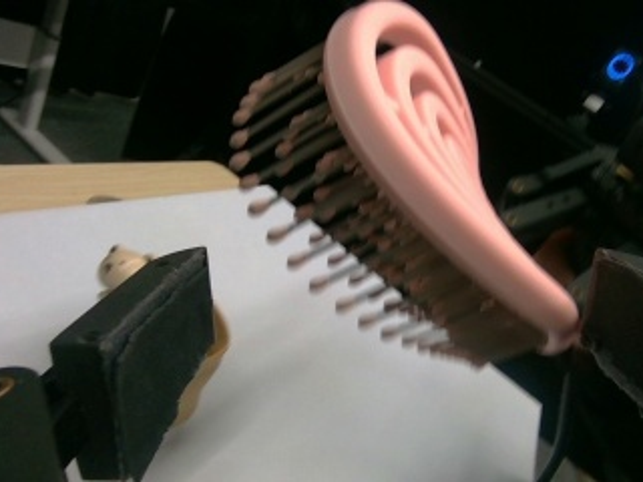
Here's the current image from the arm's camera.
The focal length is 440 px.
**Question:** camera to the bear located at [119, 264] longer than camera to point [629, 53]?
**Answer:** No

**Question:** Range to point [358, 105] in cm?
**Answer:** About 7.3 cm

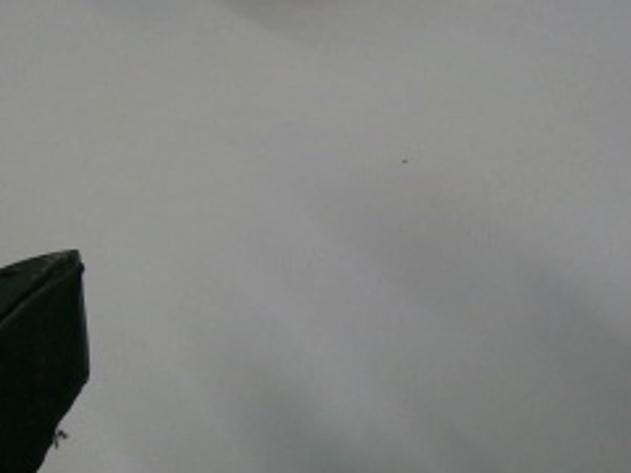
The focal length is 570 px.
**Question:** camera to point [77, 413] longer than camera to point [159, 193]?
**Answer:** No

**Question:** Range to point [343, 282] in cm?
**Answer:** About 17.2 cm

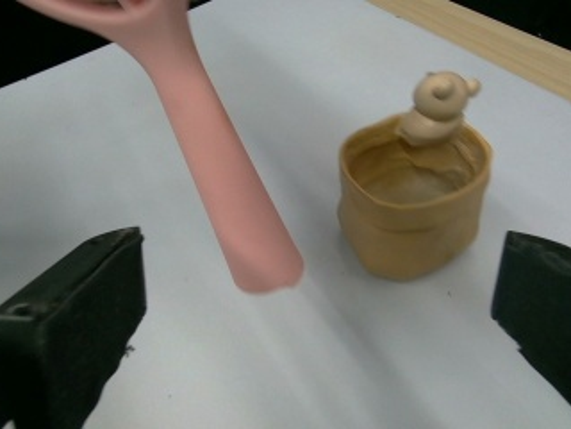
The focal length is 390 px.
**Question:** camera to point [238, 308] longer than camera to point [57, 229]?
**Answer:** No

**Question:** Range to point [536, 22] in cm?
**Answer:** About 128.5 cm

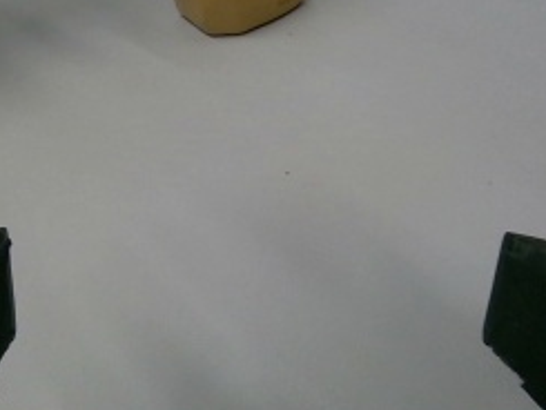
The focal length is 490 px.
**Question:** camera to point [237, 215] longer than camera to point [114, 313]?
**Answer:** Yes

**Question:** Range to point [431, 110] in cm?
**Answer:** About 22.8 cm

